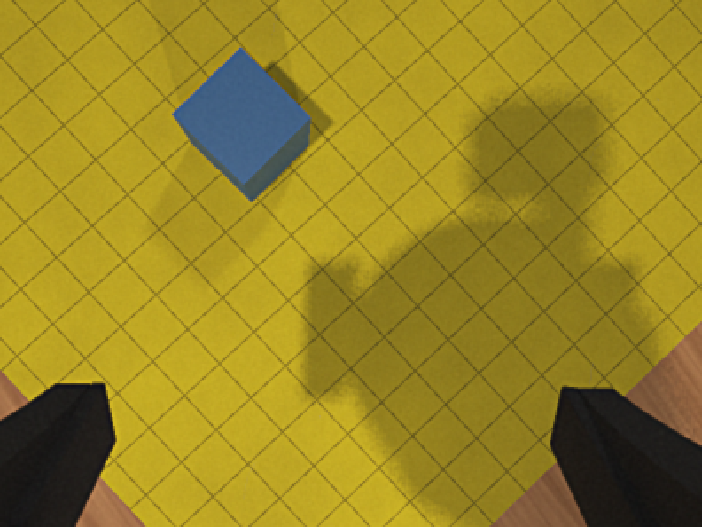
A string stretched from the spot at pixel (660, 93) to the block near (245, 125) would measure 17 centimeters.
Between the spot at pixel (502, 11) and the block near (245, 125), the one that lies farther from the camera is the spot at pixel (502, 11).
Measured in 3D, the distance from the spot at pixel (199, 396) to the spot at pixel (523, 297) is 13 centimeters.
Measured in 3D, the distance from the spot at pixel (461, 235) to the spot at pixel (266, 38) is 11 centimeters.
